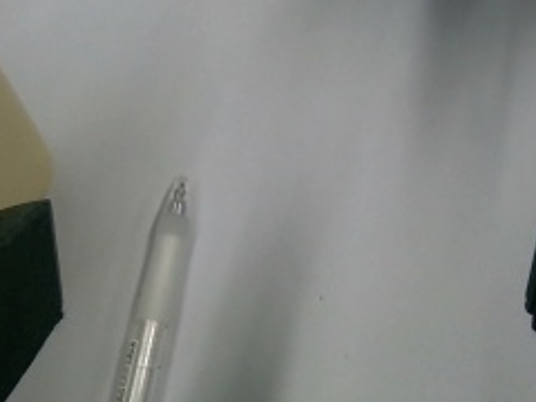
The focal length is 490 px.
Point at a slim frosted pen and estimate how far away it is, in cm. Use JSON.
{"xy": [157, 311], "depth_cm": 16.6}
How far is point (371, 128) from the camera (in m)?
0.212
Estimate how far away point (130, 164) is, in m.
0.195
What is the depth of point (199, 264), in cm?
18.2
